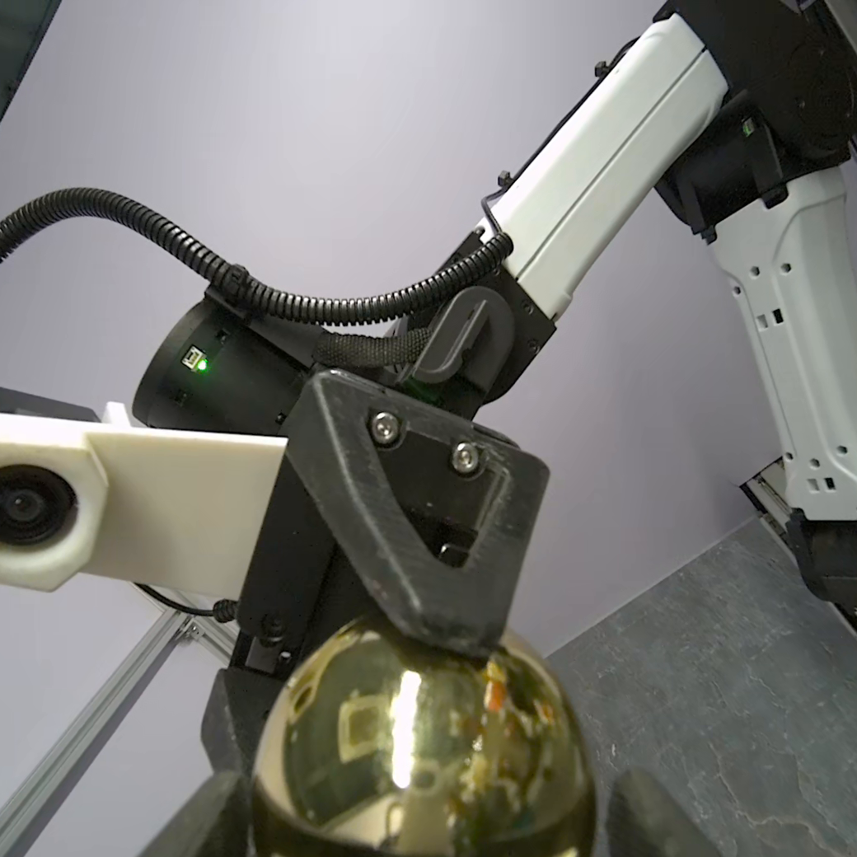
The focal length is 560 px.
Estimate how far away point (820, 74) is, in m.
0.28
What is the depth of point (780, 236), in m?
0.30
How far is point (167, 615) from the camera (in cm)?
85.0
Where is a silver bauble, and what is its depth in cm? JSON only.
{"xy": [424, 798], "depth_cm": 7.5}
